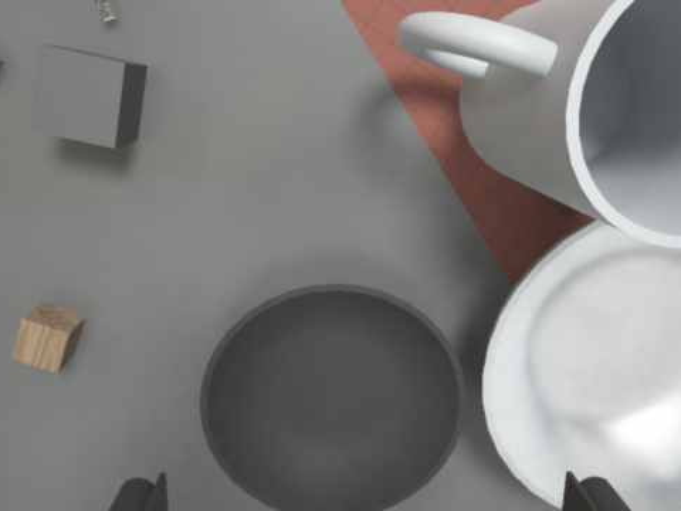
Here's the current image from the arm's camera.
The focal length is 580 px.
> What's the z-distance of the cube at (47,337) from the camera, in cm? Round it.
24 centimeters
> How much distance separates the camera from the block at (87,95), in cm? Round it.
20 centimeters
> Camera-to-spot at pixel (105,277) range, in cm? Round it.
25 centimeters
